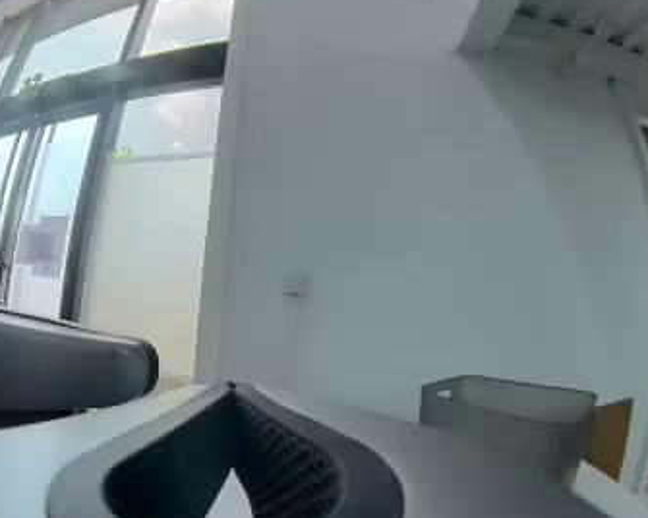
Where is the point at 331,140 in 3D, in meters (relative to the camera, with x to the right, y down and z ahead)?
(0.047, -0.499, 1.205)

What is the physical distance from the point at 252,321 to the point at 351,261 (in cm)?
43.9

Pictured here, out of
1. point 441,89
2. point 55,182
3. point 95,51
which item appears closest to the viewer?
point 441,89

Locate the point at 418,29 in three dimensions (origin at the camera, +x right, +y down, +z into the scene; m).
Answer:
(0.561, -1.162, 1.318)

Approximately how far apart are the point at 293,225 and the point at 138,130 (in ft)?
4.452

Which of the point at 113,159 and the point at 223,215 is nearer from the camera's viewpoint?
the point at 223,215

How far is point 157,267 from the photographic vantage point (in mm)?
1426

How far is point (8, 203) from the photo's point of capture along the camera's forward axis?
138.8 cm

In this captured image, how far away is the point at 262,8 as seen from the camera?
131.4cm

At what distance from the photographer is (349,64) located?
49.89 inches

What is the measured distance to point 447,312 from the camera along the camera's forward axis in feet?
3.701

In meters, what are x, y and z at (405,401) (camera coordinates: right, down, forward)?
(0.318, 0.523, 1.074)

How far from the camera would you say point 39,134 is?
151.2cm

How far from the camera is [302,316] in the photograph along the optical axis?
110.3 centimetres

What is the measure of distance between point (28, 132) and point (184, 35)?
1.587m

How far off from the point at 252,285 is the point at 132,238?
919 mm

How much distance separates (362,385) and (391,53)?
1484 mm

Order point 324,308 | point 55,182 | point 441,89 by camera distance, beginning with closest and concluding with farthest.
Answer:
point 324,308, point 441,89, point 55,182

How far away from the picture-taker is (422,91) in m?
1.259

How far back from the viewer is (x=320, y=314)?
3.631ft

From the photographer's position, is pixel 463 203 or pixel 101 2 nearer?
pixel 463 203

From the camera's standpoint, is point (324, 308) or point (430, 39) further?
point (430, 39)

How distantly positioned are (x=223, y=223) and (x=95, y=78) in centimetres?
173.7
